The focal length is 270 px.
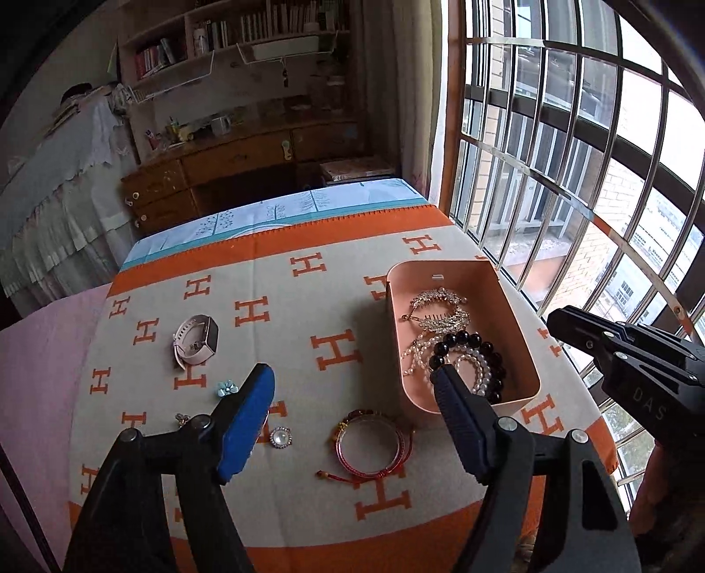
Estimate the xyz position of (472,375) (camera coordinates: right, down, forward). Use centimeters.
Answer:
(12.2, 7.6, 24.6)

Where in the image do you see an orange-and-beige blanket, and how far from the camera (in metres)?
(282, 273), 0.371 metres

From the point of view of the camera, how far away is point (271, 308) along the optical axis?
0.33 m

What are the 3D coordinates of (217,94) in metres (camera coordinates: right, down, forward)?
(-0.765, -1.176, 1.084)

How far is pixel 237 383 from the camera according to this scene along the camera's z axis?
0.26 meters

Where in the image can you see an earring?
[181, 418]

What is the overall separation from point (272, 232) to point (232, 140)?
803 mm

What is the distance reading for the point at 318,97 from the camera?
3.896ft

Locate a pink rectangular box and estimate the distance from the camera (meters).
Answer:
(491, 310), 0.286 meters

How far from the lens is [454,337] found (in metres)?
0.26

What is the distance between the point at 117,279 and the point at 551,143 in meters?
1.06

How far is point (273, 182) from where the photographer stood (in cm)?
115.3

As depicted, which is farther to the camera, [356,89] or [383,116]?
[356,89]

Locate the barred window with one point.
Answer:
(573, 154)

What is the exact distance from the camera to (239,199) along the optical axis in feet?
3.87

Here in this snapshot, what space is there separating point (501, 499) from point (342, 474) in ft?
0.61

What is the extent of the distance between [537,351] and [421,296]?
160 mm

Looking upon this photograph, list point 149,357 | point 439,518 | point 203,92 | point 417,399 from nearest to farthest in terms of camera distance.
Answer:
point 439,518 → point 417,399 → point 149,357 → point 203,92

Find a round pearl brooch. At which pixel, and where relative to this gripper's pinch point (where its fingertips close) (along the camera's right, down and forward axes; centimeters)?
(280, 437), offset (-6.3, 9.0, 8.5)

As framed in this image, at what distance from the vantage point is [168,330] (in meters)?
0.31

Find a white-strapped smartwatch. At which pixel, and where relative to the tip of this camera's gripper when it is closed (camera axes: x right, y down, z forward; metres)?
[196, 341], offset (-0.186, 0.017, 0.156)

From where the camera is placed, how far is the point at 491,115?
64.9 cm

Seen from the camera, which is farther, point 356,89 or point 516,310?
point 356,89
